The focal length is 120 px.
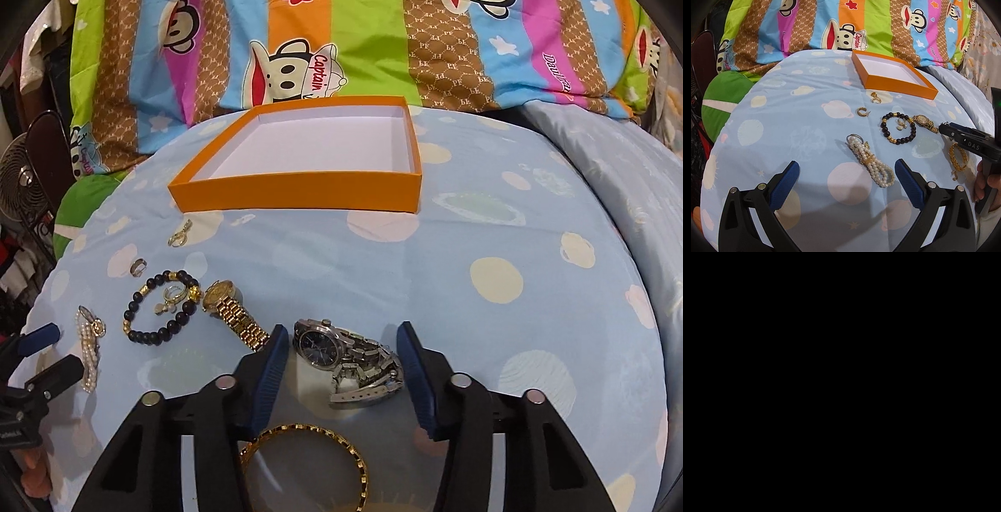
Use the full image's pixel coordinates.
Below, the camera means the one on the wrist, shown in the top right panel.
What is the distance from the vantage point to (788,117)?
6.30 inches

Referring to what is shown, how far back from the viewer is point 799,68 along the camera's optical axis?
267 mm

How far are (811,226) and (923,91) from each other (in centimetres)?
32.4

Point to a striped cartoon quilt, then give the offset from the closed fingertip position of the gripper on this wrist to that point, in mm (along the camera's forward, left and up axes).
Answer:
(846, 25), offset (275, -2, 496)

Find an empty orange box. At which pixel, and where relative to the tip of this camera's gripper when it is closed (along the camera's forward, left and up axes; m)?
(899, 82), offset (0.089, -0.112, 0.124)

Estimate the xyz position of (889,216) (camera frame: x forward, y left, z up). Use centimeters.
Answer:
(9.1, -4.6, -9.4)

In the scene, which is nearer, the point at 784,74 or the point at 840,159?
the point at 840,159

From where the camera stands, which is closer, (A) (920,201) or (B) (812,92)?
(A) (920,201)

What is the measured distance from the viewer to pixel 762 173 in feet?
0.338

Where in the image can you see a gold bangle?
(958,156)

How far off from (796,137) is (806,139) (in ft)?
0.045

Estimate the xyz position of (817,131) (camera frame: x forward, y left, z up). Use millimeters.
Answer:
(151, 37, -8)

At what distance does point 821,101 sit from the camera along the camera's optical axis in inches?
7.48

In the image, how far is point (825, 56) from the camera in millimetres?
339

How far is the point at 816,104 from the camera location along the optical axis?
0.184m

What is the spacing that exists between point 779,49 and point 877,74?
506 mm

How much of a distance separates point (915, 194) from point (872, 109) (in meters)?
0.149

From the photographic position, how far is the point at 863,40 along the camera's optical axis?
460 mm

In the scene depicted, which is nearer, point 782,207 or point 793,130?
point 782,207

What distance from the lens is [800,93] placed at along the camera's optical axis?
20.0cm

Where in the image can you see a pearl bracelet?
[870,162]

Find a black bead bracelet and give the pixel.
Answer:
(899, 128)

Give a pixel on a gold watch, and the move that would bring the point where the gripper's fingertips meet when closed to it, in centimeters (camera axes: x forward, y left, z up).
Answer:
[924, 123], offset (4.4, -13.7, 3.9)
